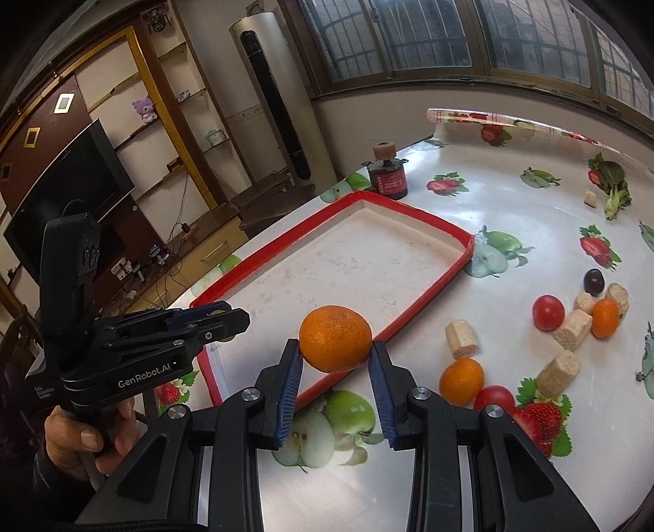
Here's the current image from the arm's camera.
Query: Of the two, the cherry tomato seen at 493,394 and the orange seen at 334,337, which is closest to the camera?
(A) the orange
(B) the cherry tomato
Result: (A) the orange
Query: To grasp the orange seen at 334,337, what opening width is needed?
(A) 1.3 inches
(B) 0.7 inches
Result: (A) 1.3 inches
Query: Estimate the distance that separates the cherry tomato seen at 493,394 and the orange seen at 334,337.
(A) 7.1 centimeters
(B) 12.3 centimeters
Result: (B) 12.3 centimeters
